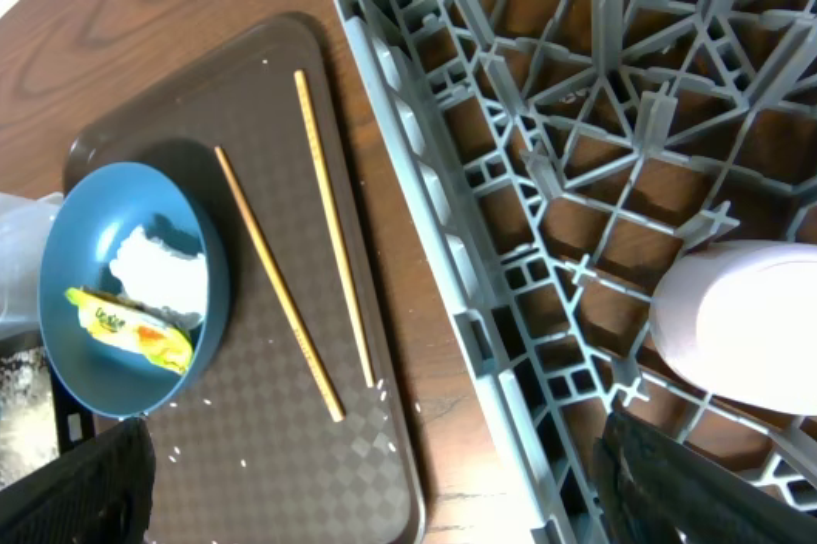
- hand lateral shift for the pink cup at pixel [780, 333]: Right: 5.4 inches.
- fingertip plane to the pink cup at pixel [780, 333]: 2.8 inches.
